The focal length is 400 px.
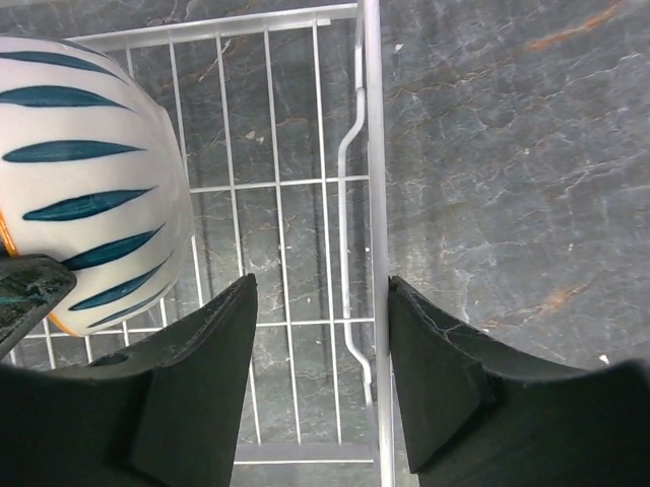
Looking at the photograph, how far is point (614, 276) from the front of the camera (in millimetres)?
267

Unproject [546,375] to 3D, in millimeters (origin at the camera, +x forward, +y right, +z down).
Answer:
(60, 34, 20)

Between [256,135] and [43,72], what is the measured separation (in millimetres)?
159

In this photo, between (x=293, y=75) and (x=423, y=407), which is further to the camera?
(x=293, y=75)

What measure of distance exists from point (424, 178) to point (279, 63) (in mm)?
121

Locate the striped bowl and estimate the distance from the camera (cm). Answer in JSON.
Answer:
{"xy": [92, 172], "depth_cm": 11.5}

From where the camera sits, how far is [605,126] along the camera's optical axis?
25.1cm

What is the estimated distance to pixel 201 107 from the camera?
0.266 metres

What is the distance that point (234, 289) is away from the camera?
12.5 cm

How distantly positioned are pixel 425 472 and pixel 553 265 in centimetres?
22.1

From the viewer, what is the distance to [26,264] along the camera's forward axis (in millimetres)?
106

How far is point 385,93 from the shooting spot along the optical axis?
257mm

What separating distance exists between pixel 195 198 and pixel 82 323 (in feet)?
0.523

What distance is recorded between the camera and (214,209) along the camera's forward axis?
27.8 centimetres

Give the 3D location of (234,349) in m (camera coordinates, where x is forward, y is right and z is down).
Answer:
(0.112, -0.026, 0.030)

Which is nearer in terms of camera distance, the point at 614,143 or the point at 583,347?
the point at 614,143

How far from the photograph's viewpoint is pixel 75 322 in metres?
0.128

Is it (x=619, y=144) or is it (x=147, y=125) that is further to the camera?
(x=619, y=144)
